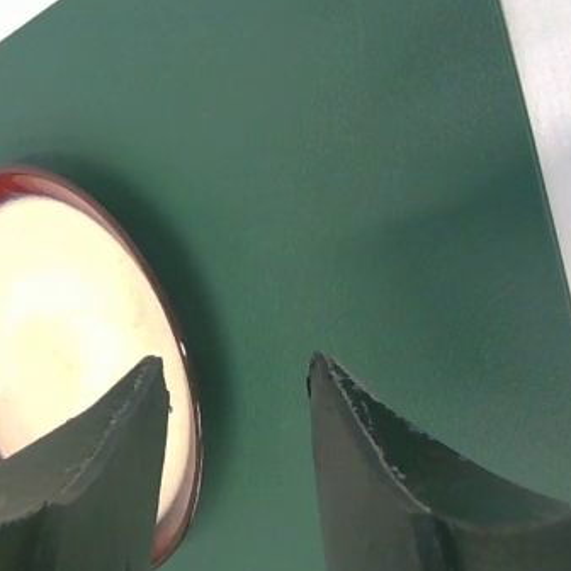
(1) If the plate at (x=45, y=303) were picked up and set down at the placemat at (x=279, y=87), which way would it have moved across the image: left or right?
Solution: right
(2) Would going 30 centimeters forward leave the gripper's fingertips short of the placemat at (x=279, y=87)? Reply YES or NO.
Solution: NO
